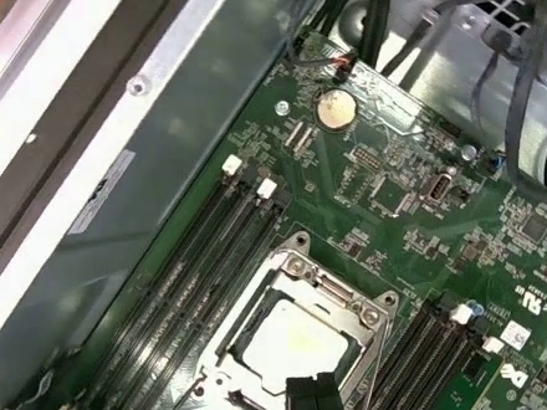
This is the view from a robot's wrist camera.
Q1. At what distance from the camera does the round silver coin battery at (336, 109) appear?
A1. I'd say 25.2 centimeters.

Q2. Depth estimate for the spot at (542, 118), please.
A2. 27.2 centimeters.

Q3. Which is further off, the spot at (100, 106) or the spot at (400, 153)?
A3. That would be the spot at (400, 153).

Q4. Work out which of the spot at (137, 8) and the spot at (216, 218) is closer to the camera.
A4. Should be the spot at (137, 8).

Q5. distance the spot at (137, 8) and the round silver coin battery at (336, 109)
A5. Around 15.8 centimeters.

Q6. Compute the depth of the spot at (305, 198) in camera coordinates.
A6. It's 25.7 centimeters away.

